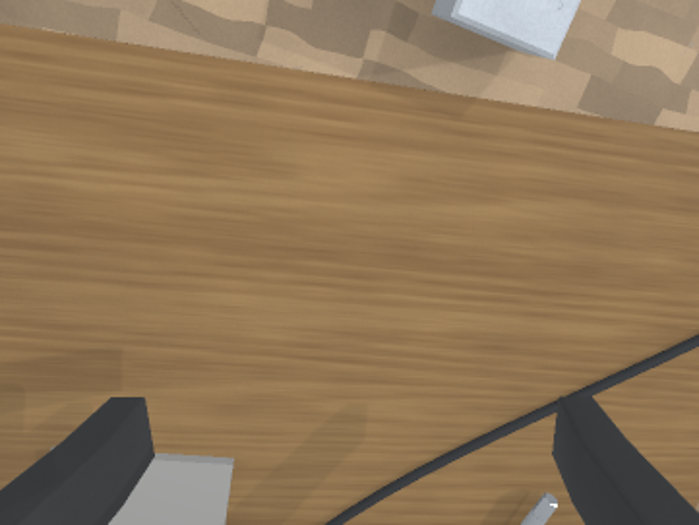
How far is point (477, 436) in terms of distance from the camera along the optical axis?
22.8cm

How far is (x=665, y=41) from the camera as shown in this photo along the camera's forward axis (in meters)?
0.16

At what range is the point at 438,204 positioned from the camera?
18.1cm

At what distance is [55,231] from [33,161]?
0.02 metres

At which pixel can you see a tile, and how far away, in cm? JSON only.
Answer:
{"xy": [167, 520], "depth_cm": 23.4}

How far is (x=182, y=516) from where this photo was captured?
233mm

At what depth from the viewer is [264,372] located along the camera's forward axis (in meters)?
0.21

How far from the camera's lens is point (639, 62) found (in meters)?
0.16

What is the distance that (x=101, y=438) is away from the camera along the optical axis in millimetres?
118

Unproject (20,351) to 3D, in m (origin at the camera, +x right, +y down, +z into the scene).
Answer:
(-0.112, 0.030, 0.199)

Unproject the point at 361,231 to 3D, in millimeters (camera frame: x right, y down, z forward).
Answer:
(5, -11, 184)

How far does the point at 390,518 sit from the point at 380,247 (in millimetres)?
136

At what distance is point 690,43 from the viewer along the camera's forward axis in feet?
0.52
